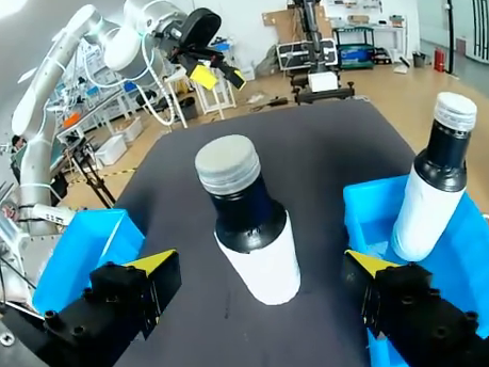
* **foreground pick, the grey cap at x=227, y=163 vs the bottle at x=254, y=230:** the grey cap
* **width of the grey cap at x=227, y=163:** 0.04 meters
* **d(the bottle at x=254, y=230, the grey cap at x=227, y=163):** 0.06 meters
